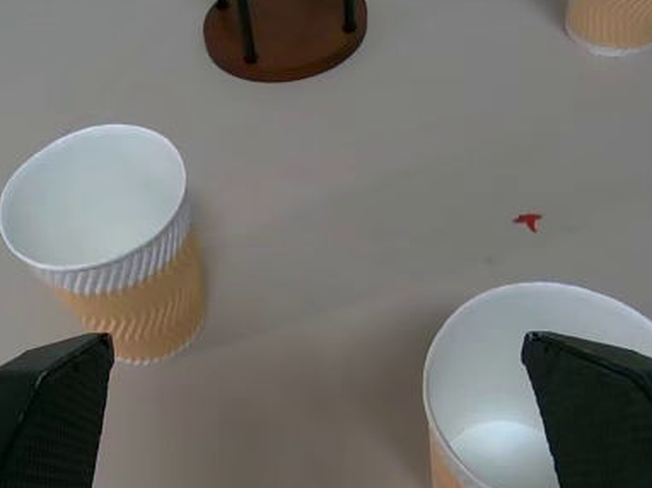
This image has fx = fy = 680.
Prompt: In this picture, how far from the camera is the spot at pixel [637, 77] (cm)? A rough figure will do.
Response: About 38 cm.

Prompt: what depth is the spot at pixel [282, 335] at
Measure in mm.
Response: About 295 mm.

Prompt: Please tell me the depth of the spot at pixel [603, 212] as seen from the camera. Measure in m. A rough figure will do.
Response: About 0.33 m.

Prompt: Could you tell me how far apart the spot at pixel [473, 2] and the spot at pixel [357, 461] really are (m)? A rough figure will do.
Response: About 0.30 m.

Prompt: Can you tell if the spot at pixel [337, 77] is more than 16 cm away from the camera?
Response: Yes.

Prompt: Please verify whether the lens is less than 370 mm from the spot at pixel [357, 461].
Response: Yes.

